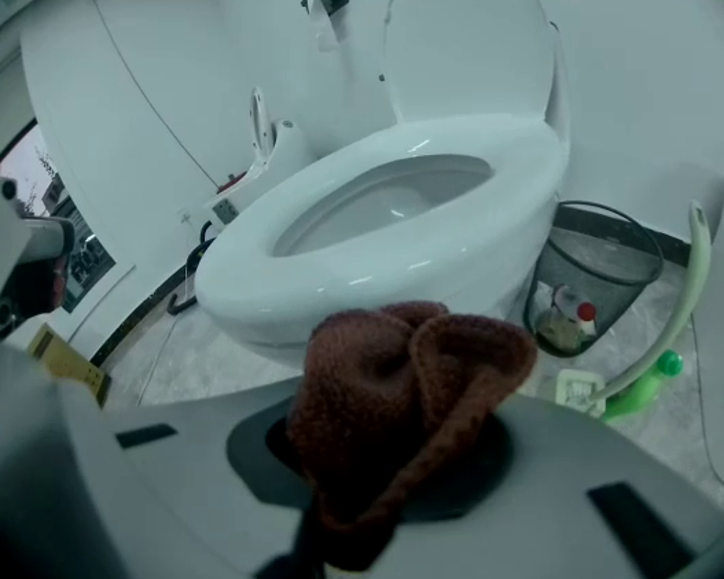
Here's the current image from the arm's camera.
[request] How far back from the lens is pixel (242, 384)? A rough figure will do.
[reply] about 0.59m
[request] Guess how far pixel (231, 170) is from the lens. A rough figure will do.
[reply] about 1.30m
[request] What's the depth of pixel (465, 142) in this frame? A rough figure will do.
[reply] about 0.26m
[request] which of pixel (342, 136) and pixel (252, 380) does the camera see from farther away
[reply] pixel (342, 136)
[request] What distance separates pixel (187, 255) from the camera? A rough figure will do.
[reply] about 1.35m
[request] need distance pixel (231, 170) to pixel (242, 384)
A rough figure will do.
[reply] about 1.53m
